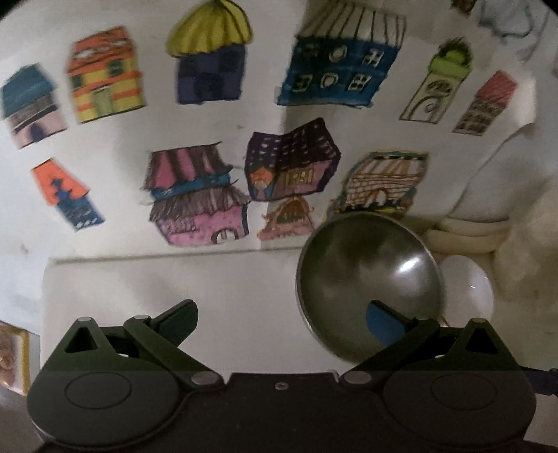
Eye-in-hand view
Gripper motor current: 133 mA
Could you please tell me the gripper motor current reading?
133 mA

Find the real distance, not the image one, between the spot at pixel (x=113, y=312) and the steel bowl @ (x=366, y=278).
About 22.4 cm, straight-line.

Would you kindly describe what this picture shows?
A black gripper with open fingers is near a round grey container, with a white backdrop decorated with colourful pictures behind it.

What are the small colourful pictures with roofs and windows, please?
They are drawings of little houses and buildings.

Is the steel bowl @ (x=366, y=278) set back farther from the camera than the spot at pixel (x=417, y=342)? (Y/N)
Y.

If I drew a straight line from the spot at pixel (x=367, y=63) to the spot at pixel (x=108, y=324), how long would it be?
27.0 cm or so.

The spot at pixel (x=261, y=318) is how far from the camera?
Somewhere near 21.1 cm.

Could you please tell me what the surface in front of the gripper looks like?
It is a plain, pale, whitish surface.

